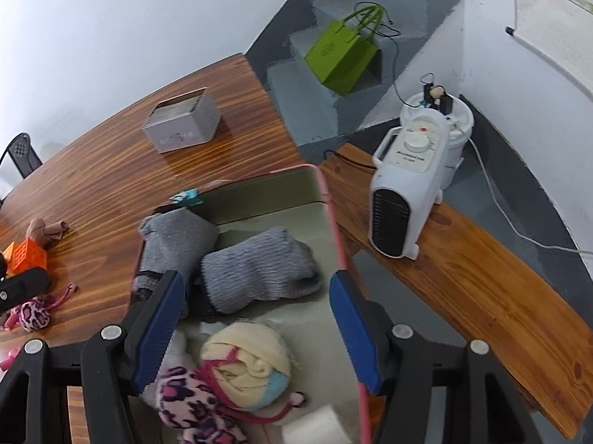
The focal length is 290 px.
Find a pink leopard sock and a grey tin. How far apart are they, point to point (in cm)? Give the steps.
Pink leopard sock: at (197, 415), depth ≈ 14.9 cm
Grey tin: at (183, 123), depth ≈ 40.8 cm
Difference across the image ≈ 27.2 cm
Depth difference = 40.8 - 14.9 = 25.9 cm
Straight-line distance = √(difference across the image² + depth difference²) = √(27.2² + 25.9²) = 37.6 cm
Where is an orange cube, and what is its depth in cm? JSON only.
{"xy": [25, 255], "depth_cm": 35.4}
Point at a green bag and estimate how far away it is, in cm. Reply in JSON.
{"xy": [343, 55], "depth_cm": 89.8}
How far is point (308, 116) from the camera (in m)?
1.315
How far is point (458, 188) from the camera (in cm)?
99.9
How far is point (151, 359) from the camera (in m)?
0.075
